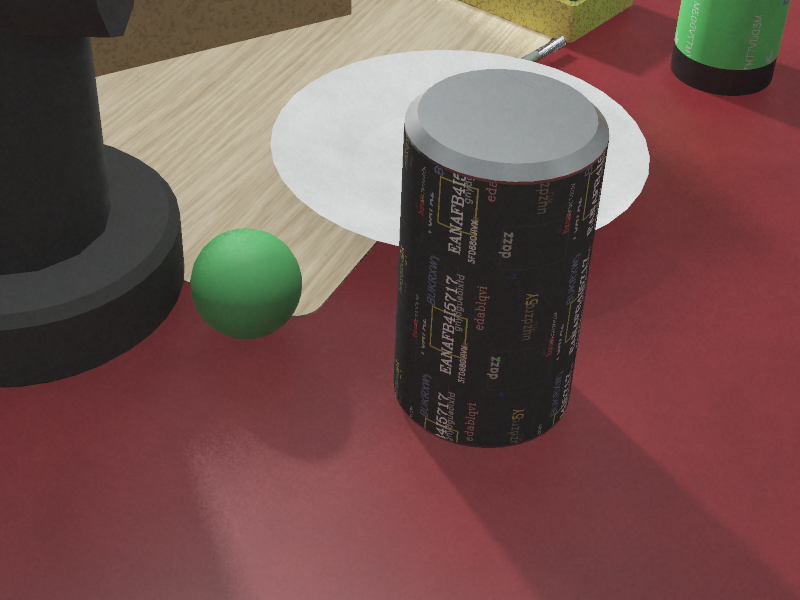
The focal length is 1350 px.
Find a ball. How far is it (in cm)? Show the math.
Position in the image: (246, 283)
Endpoints: (190, 284), (301, 284)
Size in pixels = 301 - 190 = 111 px
Actual size ~ 4.2 cm
Distance from the camera = focal length * actual size / size in pixels = 1350 * 4.2 / 111 = 51.1 cm
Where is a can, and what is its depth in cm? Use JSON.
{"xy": [494, 253], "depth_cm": 42.7}
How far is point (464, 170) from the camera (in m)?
0.412
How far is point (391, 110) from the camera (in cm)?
65.2
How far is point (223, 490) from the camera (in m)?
0.466
